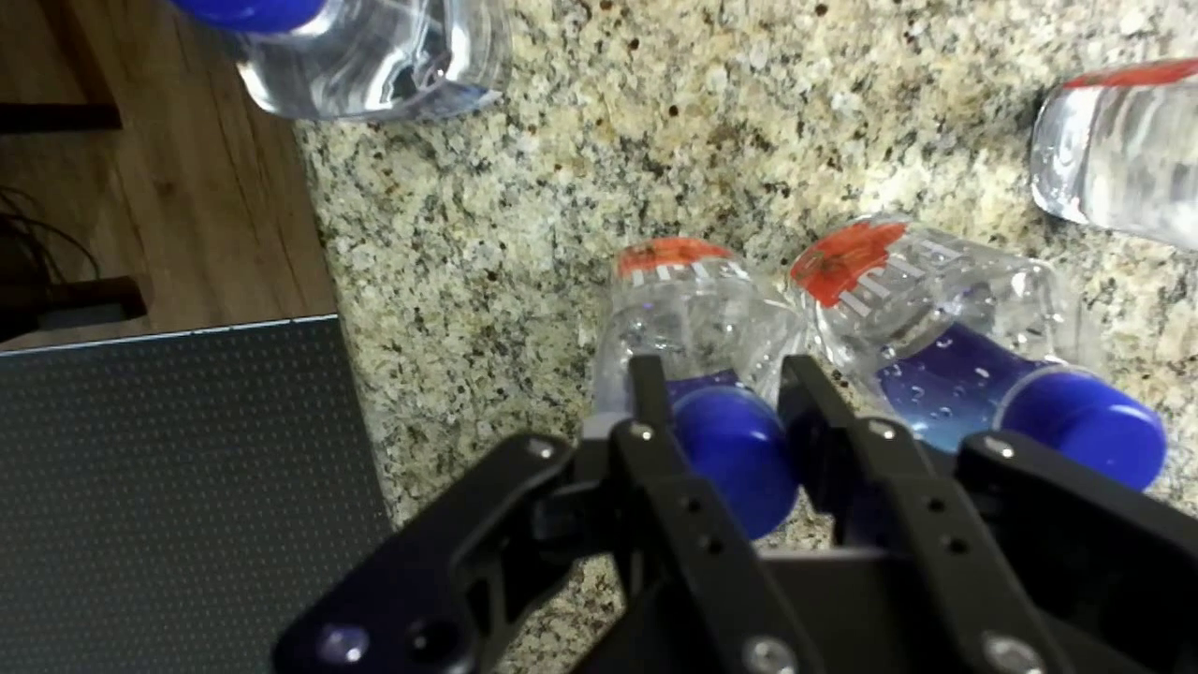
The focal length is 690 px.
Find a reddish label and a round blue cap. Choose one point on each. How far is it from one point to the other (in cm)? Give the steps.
Reddish label: at (846, 254), depth ≈ 27.7 cm
Round blue cap: at (730, 433), depth ≈ 14.6 cm
Difference across the image ≈ 9.0 cm
Depth difference = 27.7 - 14.6 = 13.1 cm
Distance = √(difference across the image² + depth difference²) = √(9.0² + 13.1²) = 15.9 cm
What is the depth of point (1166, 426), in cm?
35.4
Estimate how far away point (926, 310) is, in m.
0.210
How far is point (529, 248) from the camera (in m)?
0.332
